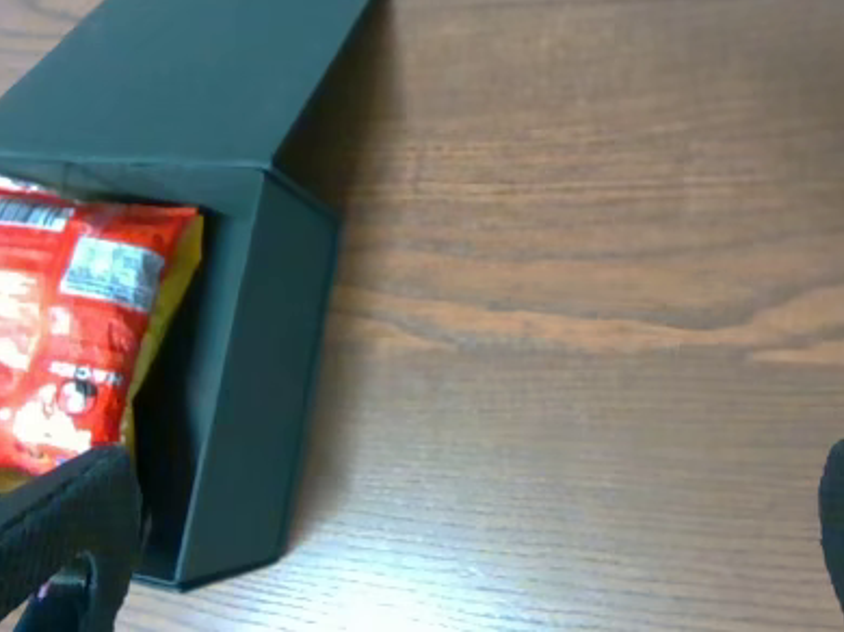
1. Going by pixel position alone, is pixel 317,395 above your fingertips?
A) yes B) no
A)
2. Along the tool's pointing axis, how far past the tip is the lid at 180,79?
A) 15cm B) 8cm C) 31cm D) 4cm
C)
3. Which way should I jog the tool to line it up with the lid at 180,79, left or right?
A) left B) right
A)
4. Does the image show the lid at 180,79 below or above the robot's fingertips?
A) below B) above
B)
